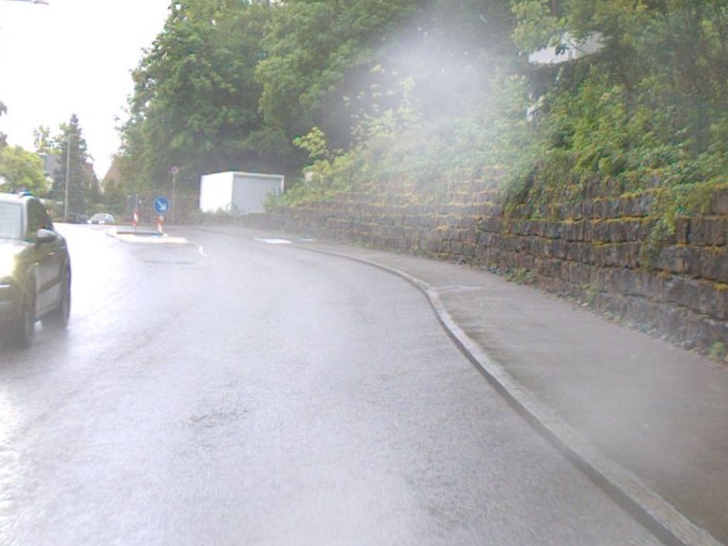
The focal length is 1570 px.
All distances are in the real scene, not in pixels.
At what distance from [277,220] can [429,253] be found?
2373cm

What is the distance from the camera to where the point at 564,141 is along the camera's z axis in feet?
120

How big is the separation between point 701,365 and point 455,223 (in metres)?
30.6

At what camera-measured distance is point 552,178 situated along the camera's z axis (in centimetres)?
3545

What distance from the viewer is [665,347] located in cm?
1852

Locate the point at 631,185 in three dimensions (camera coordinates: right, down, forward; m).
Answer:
(4.20, -1.33, 24.94)

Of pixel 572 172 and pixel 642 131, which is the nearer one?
pixel 642 131

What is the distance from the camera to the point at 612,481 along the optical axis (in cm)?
914

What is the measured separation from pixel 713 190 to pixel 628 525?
1057cm

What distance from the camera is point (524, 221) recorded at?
36544 mm

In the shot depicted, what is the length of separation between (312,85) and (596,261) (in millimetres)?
51891

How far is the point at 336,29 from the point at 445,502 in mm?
69271

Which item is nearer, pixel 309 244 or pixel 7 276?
pixel 7 276

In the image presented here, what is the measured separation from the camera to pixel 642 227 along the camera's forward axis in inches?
894

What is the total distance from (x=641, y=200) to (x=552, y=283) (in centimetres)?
803

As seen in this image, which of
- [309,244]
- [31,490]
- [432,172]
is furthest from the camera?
[309,244]

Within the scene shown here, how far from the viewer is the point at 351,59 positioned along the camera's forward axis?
75.6 metres

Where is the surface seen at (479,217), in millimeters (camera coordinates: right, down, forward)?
(3231, -1511, 44505)

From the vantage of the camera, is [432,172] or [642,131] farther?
[432,172]

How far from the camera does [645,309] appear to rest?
21.3 meters

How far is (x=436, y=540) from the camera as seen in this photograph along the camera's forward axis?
7.72 m

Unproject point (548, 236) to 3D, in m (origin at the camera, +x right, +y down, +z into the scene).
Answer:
(3.86, -0.73, 33.19)

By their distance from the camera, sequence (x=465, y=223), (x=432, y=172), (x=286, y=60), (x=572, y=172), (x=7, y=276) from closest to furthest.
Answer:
1. (x=7, y=276)
2. (x=572, y=172)
3. (x=465, y=223)
4. (x=432, y=172)
5. (x=286, y=60)
